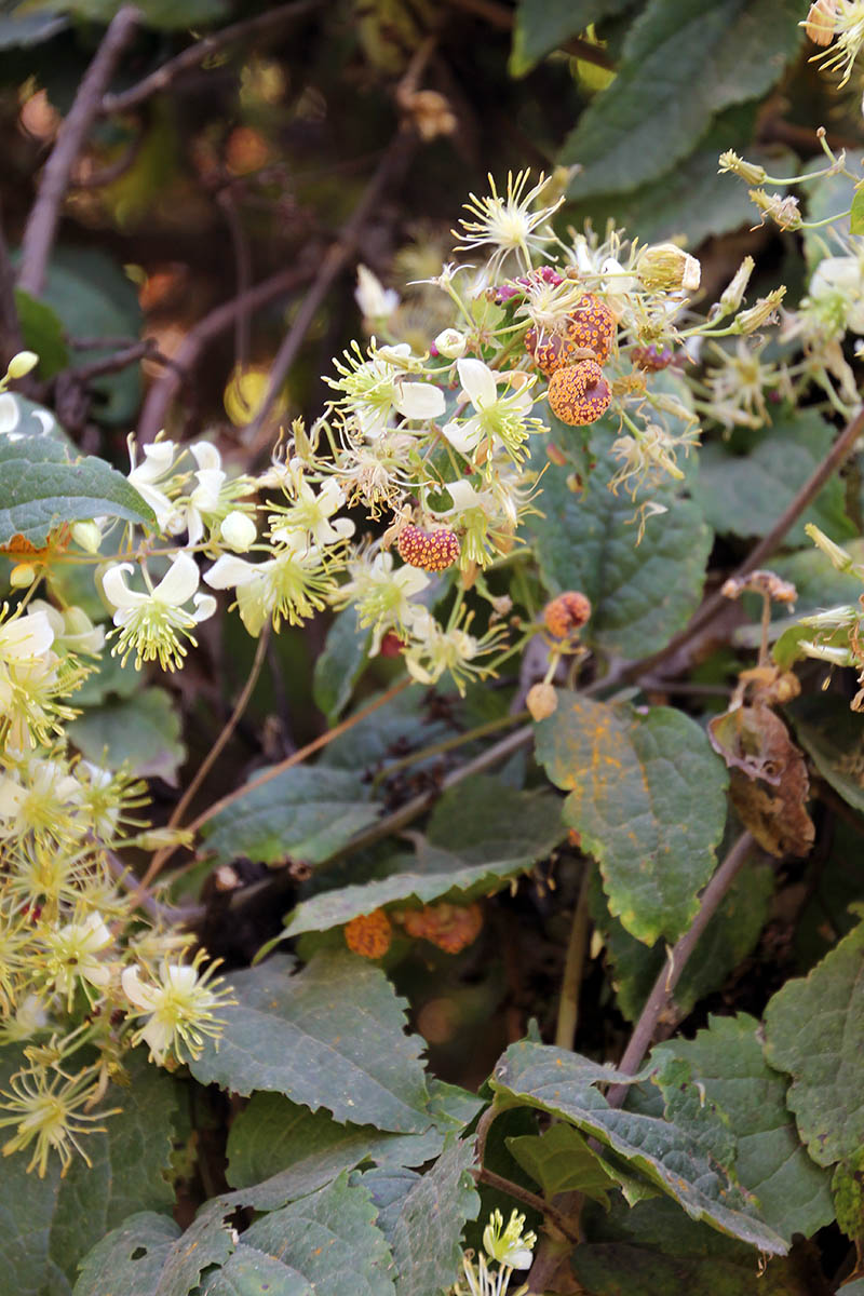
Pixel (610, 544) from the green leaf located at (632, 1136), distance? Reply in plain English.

Taking depth into account, pixel (610, 544) and the green leaf located at (632, 1136) are 12.9 centimetres apart.

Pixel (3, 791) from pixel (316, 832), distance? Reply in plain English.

Taking depth into account, pixel (3, 791) and pixel (316, 832) are 8.0 centimetres apart.

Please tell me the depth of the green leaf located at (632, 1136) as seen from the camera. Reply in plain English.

From the viewpoint of this photo, the green leaf located at (632, 1136) is 30.2 centimetres away.

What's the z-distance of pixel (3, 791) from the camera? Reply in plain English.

Pixel (3, 791) appears at a camera distance of 31.1 centimetres.

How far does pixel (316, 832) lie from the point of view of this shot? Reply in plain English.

From the look of it, pixel (316, 832) is 37.1 centimetres from the camera.

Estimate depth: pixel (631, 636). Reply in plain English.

In this image, the depth of pixel (631, 636) is roughly 37.2 centimetres.

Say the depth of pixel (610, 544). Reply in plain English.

Pixel (610, 544) sits 37.8 centimetres from the camera.

